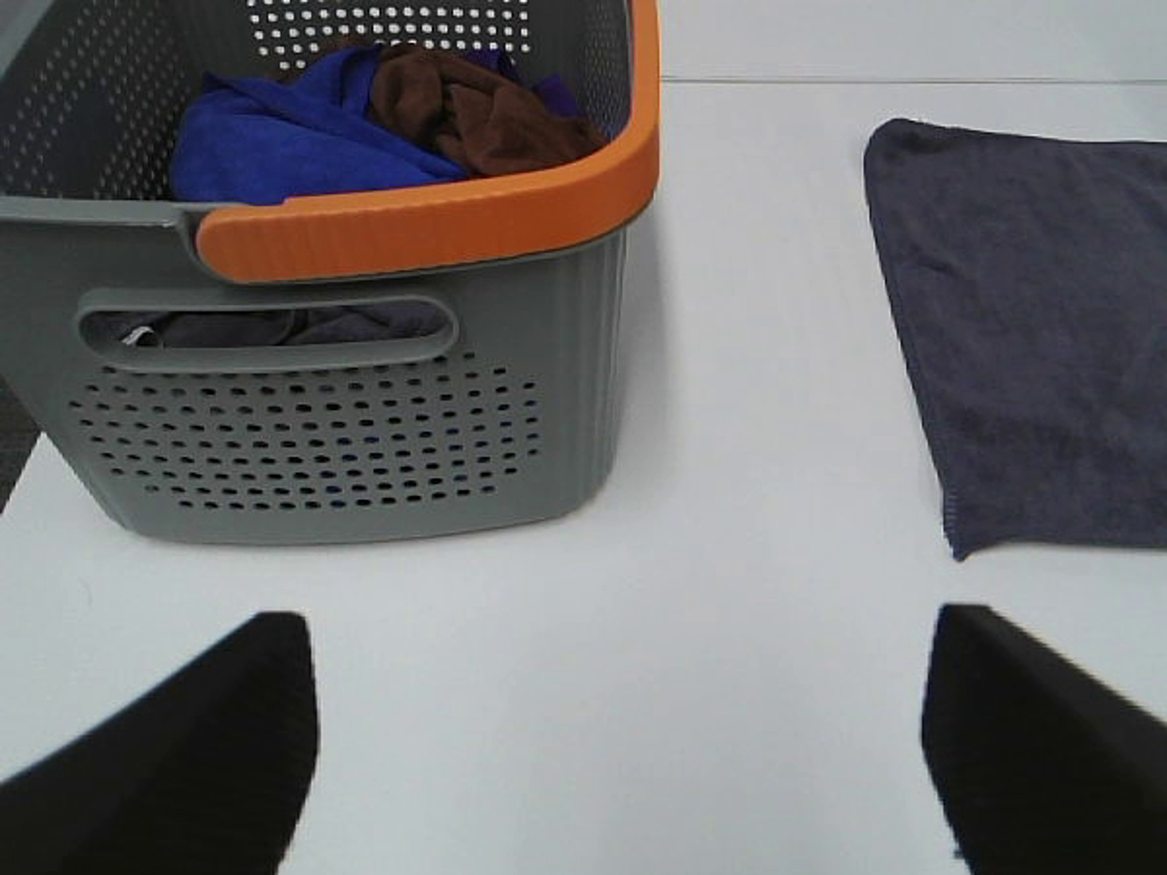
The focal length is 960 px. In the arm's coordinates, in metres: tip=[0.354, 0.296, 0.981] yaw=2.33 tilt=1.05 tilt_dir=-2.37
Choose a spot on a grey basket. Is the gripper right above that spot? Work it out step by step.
Grey basket: pixel (473, 426)
Going straight down, the gripper lands: below the image
Offset right in the image ≈ -0.056 m
Offset up in the image ≈ 0.182 m
Image right, in the arm's axes = (cos(yaw), sin(yaw)) = (cos(2.33), sin(2.33)) = (-0.688, 0.725)
Image up, in the arm's axes = (-sin(yaw), cos(yaw)) = (-0.725, -0.688)
Move = offset right × image right + offset up × image up = -0.056 × (-0.688, 0.725) + 0.182 × (-0.725, -0.688) = (-0.093, -0.166) m
Target = tip + move = (0.354, 0.296) + (-0.093, -0.166) = (0.261, 0.130) m
Distance to move = √((-0.093)² + (-0.166)²) = 0.190 m
Lined up (within 0.02 m)? 0.190 ≥ 0.02, so no
